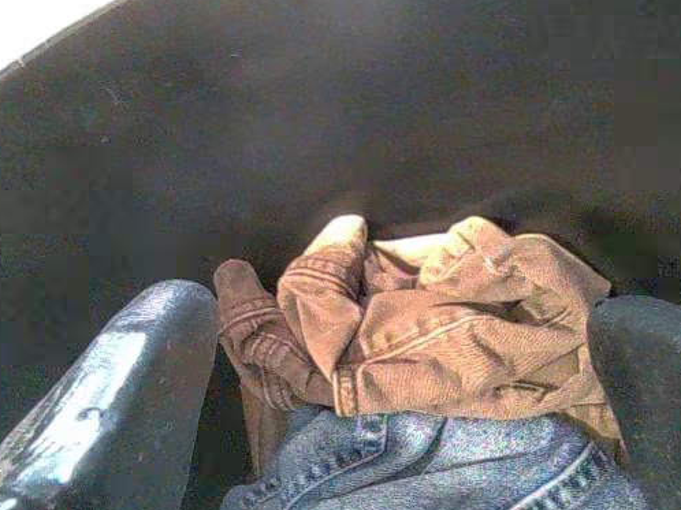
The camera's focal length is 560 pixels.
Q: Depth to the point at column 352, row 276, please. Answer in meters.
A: Around 0.253 meters.
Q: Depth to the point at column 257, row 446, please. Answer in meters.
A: Around 0.321 meters.
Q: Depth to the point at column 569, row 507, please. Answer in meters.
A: Around 0.201 meters.
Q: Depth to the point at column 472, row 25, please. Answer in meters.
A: Around 0.165 meters.
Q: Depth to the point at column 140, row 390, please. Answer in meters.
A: Around 0.068 meters.
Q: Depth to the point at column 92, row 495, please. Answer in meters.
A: Around 0.059 meters.
